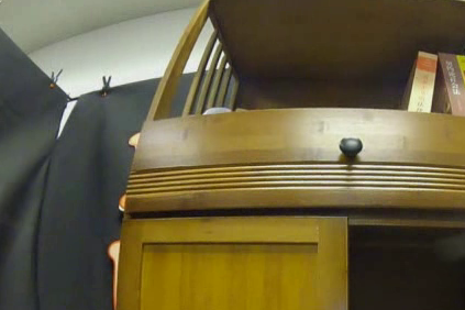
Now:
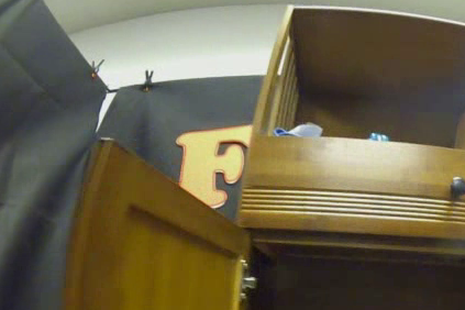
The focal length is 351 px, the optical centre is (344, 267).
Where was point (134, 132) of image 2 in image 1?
[91, 137]
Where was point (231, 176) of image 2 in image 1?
hidden
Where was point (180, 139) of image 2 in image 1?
[132, 138]
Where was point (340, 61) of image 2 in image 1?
[269, 42]
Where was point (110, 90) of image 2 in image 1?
[71, 99]
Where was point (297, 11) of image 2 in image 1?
out of view
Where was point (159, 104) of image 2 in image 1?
[115, 108]
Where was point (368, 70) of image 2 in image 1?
[301, 50]
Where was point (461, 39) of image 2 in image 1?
[389, 4]
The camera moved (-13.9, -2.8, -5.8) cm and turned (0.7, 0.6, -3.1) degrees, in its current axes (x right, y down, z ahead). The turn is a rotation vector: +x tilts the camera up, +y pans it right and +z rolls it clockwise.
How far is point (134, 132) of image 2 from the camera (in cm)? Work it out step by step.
Same point in image 1: (91, 137)
Lens distortion: too large to triangulate
Depth ~ 95.8 cm
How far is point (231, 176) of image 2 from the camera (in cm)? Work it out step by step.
Same point in image 1: hidden, so can't triangulate
Depth ~ 92.4 cm
